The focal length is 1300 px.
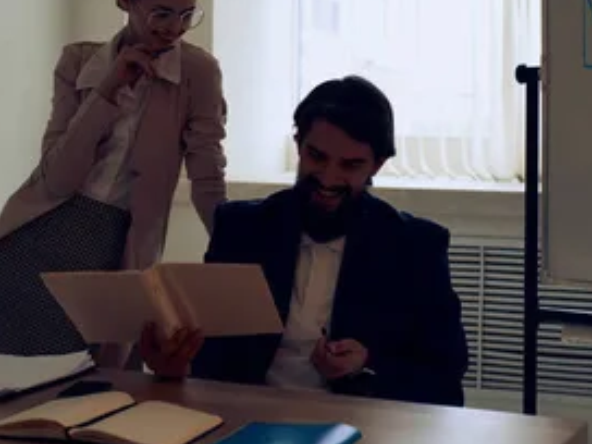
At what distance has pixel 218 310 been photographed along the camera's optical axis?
6.64 feet

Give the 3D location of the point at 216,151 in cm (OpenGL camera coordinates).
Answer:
(-16, 14, -265)

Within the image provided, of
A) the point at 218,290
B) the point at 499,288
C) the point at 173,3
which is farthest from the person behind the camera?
the point at 499,288

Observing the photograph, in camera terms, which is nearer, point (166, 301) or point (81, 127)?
point (166, 301)

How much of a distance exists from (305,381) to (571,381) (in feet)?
7.67

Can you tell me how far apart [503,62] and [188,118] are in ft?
7.72

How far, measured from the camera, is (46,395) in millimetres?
1958

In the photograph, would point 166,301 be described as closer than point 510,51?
Yes

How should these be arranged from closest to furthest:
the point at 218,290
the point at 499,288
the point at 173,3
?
the point at 218,290, the point at 173,3, the point at 499,288

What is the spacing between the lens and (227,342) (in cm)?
231

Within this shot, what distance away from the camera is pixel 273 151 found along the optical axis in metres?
5.20

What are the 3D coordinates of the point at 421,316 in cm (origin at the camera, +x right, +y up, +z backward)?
(22, -16, -226)

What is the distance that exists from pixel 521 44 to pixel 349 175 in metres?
2.61

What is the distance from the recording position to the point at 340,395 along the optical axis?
80.4 inches

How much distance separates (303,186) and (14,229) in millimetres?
655

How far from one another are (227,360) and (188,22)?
661 mm

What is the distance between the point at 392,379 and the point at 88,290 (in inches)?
21.0

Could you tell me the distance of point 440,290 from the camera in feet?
7.46

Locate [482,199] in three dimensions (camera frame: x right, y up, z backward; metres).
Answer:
(0.63, 0.08, -4.45)

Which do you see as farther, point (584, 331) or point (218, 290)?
point (584, 331)

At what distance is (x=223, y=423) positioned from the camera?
1.77 meters

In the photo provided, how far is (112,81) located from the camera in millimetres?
2491

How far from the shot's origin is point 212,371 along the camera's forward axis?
2309 millimetres
